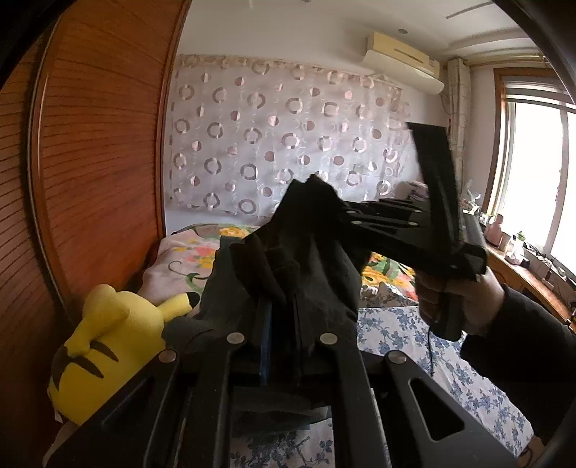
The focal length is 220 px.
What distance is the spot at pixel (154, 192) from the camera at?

86.7cm

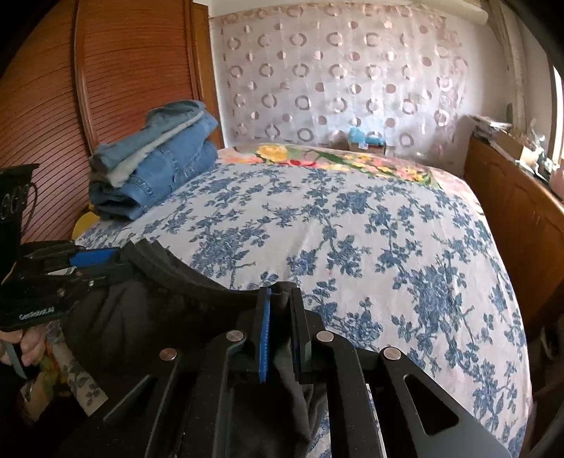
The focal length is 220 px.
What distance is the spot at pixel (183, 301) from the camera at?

18.0cm

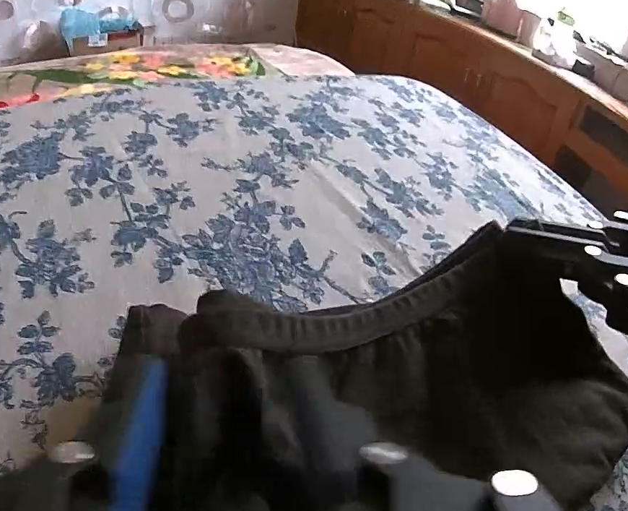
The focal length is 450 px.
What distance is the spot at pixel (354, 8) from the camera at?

173.2cm

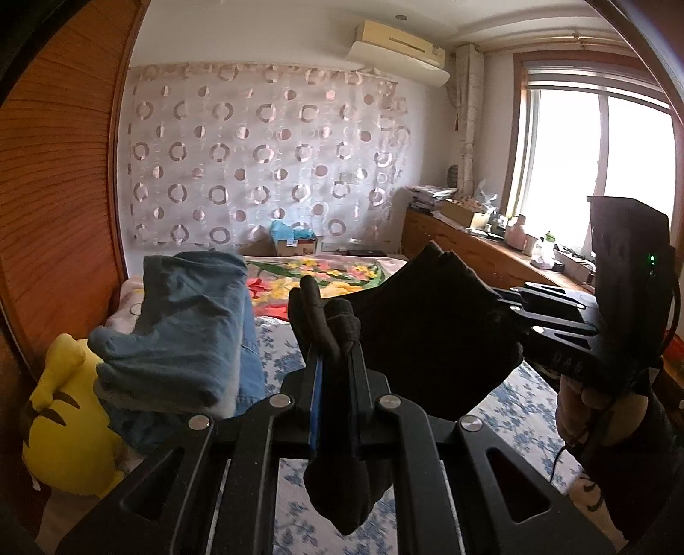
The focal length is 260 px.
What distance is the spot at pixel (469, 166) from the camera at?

179.5cm

